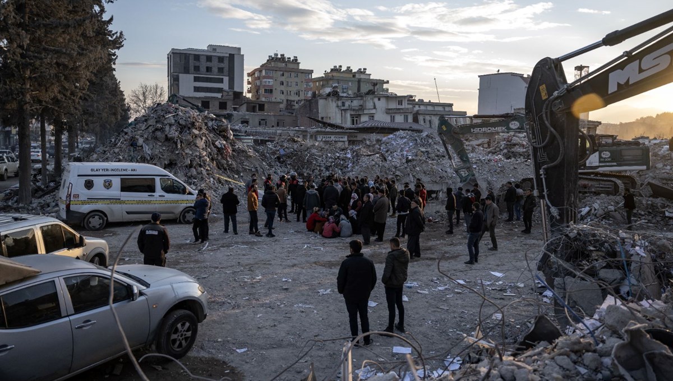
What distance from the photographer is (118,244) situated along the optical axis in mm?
14594

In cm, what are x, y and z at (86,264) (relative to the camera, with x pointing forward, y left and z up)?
(660, 334, -98)

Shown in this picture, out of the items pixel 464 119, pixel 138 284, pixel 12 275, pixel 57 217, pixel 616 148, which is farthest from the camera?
pixel 464 119

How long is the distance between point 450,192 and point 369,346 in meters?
10.1

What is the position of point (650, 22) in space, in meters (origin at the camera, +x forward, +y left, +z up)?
(7.48, -4.75, 2.55)

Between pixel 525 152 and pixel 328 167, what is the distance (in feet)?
43.5

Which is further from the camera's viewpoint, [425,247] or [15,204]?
[15,204]

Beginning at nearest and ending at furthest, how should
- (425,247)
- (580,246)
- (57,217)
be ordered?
1. (580,246)
2. (425,247)
3. (57,217)

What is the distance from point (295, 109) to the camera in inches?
3130

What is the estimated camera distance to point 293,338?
7.82 metres

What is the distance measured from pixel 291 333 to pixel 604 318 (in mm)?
4653

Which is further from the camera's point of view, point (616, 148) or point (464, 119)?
point (464, 119)

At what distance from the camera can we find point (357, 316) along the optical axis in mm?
8445

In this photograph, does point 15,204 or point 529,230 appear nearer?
point 529,230

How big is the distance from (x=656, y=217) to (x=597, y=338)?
15.4 meters

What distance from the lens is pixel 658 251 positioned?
7703 millimetres

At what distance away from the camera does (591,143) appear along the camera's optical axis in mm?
15297

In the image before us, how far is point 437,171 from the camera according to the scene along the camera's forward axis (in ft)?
92.2

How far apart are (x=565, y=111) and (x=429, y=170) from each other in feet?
62.6

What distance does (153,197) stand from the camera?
1748 cm

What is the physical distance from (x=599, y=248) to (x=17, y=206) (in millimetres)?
22604

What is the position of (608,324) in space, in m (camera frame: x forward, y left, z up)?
(5.01, -2.76, -1.35)

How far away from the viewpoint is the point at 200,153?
2414 centimetres
